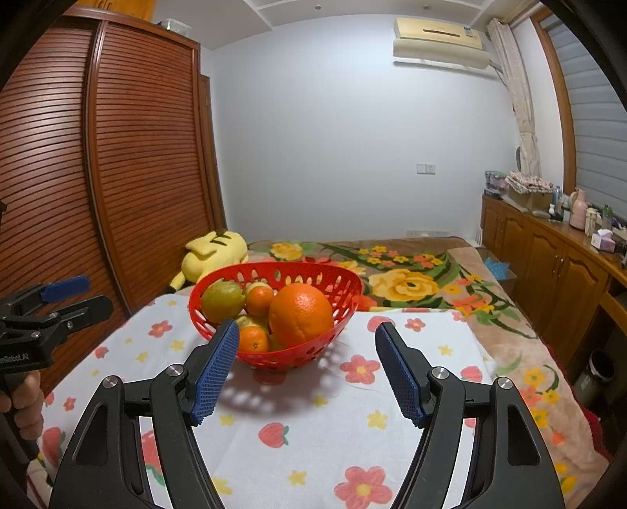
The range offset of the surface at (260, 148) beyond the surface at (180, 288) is 1.021 meters.
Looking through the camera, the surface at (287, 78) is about 1.684 meters away.
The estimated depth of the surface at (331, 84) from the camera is 1.644 meters.
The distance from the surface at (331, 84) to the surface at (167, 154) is 1.503 meters.
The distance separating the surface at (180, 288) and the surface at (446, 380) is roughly 1.128 meters.
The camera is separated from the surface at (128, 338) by 0.364 meters.
